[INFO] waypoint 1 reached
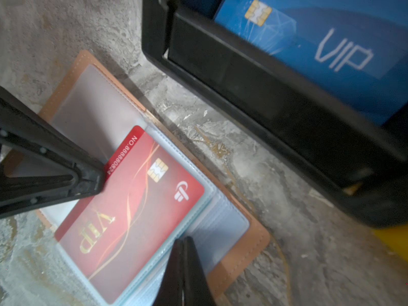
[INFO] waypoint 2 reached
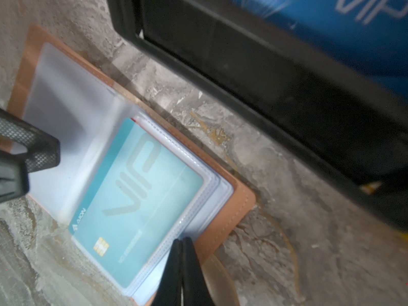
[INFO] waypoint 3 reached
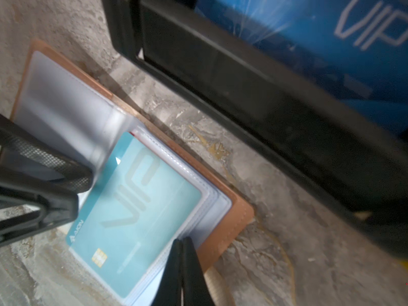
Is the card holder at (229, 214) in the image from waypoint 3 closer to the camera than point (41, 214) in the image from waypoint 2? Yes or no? yes
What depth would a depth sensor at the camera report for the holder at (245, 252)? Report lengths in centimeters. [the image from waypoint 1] 9.8 centimetres
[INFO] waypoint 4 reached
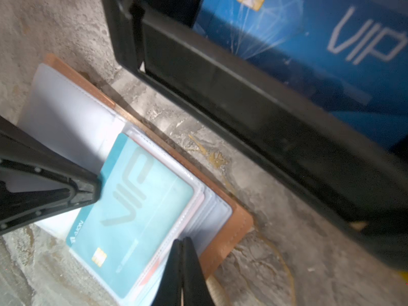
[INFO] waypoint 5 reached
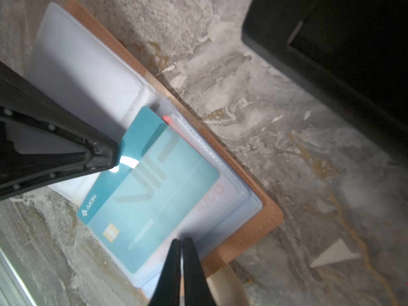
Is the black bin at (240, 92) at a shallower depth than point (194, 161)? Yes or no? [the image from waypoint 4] yes
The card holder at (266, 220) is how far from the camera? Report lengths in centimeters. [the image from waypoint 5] 9.2 centimetres
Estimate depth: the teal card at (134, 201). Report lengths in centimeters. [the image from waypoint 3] 9.6 centimetres
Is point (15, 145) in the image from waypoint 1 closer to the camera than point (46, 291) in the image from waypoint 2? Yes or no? yes
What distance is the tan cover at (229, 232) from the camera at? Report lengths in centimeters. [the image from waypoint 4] 9.7 centimetres
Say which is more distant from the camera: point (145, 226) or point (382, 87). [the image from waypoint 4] point (145, 226)
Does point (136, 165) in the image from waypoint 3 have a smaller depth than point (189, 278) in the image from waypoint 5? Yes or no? no
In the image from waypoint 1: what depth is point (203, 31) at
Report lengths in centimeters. 6.6 centimetres
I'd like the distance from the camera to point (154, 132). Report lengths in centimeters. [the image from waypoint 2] 9.2 centimetres
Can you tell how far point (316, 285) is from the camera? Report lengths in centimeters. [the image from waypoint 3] 9.4 centimetres
